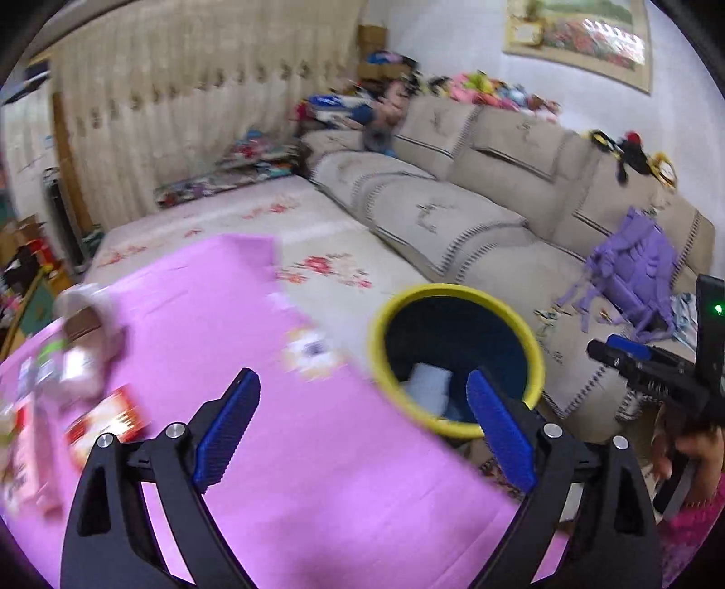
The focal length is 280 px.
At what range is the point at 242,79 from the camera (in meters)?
1.714

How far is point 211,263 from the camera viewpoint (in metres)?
0.321

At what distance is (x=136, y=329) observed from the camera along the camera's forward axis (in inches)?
9.68

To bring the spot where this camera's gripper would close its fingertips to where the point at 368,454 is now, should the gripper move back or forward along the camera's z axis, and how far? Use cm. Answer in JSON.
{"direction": "forward", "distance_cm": 5.6}

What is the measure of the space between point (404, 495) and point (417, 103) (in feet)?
7.215

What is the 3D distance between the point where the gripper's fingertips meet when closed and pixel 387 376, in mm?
168

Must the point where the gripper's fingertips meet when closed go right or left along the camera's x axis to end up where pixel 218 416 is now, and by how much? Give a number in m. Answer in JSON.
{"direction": "left", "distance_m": 0.046}

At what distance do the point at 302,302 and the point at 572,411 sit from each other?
1.014 m

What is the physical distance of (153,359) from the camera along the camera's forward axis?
0.735 feet

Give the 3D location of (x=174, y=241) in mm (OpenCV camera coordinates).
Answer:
(-1121, -347, 1396)

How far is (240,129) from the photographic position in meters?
2.066

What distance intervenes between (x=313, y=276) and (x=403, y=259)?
42.4 centimetres

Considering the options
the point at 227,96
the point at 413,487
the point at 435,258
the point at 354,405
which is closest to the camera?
the point at 413,487

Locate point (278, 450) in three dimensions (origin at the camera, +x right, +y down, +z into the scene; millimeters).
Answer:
(-61, 114, 182)

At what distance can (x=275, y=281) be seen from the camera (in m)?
0.319

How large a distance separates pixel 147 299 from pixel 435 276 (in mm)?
987

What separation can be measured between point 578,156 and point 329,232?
1.371 metres

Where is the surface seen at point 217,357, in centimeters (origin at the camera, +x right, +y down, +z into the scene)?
(-13.6, 5.6, 23.7)

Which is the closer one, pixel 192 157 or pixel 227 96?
pixel 227 96

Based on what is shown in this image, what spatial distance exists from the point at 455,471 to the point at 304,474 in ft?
0.374

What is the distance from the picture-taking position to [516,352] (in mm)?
355

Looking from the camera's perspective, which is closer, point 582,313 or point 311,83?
point 582,313

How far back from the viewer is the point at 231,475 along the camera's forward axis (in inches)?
6.32

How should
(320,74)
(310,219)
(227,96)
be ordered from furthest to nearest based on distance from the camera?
(320,74), (227,96), (310,219)

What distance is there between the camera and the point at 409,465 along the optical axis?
0.180 meters

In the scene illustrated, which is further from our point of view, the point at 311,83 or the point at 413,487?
the point at 311,83

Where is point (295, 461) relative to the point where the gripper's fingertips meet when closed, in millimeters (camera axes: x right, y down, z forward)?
(-47, 86, 46)
